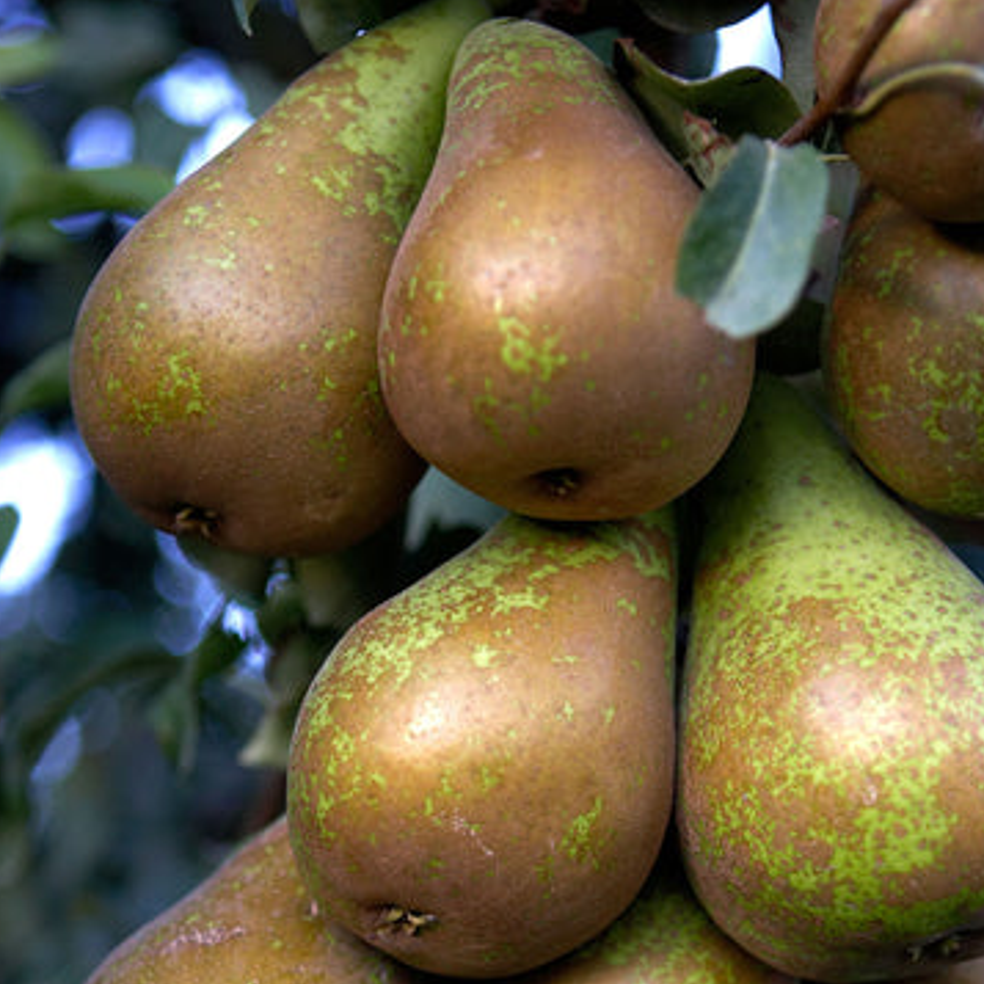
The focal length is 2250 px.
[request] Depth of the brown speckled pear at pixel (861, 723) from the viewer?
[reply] roughly 0.369 m
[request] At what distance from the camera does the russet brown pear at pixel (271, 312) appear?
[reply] roughly 0.386 m
